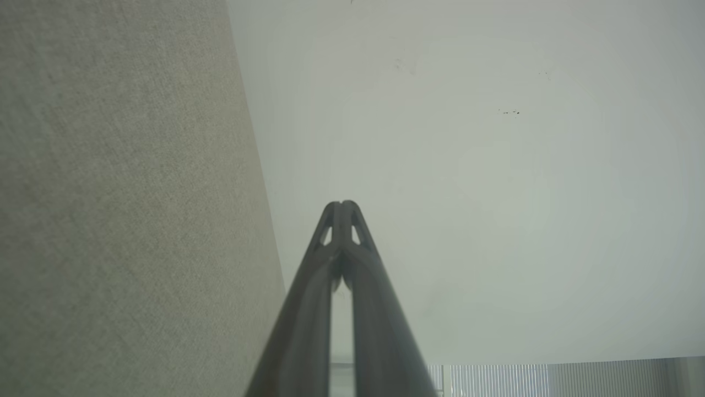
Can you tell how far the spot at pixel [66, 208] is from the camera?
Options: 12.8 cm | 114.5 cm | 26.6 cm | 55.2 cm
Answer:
12.8 cm
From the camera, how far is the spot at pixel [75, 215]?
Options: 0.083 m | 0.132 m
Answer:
0.132 m
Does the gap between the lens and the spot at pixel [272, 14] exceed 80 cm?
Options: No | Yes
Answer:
No
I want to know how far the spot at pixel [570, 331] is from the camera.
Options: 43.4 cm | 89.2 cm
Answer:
89.2 cm
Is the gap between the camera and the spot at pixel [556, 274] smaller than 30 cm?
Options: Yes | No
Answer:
No
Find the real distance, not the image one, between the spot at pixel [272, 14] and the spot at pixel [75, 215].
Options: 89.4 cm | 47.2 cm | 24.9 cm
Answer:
47.2 cm
